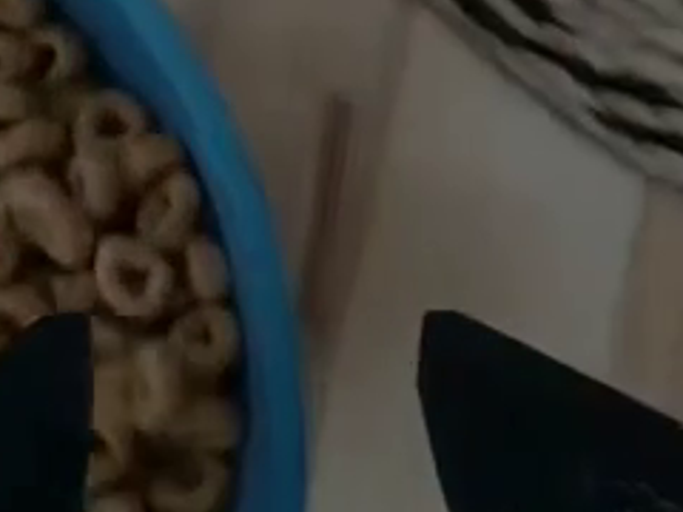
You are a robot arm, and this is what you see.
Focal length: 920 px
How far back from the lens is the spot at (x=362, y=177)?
Approximately 0.161 metres.
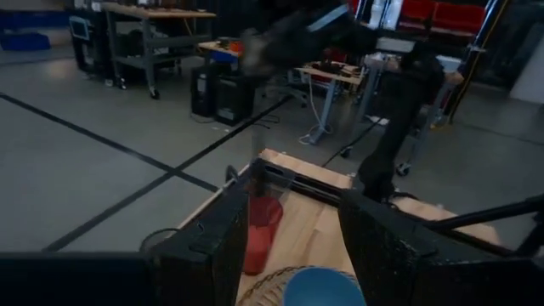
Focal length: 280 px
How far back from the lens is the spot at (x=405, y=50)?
Approximately 0.546 metres.
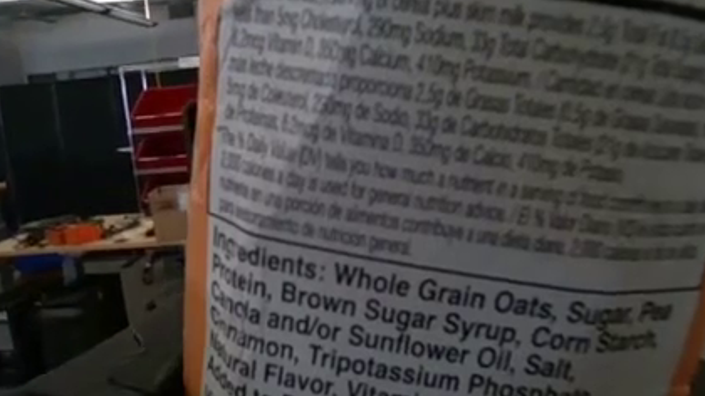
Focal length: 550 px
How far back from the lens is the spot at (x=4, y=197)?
Approximately 3.917 metres.
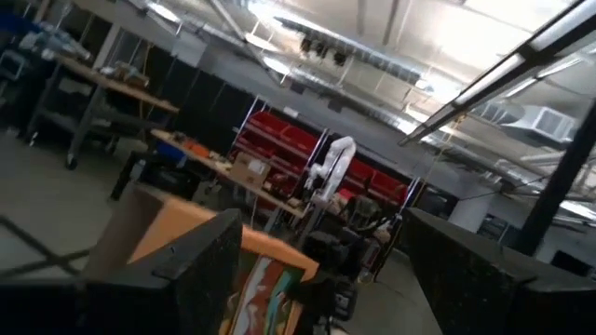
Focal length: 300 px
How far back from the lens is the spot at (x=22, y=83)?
Approximately 3.284 metres.
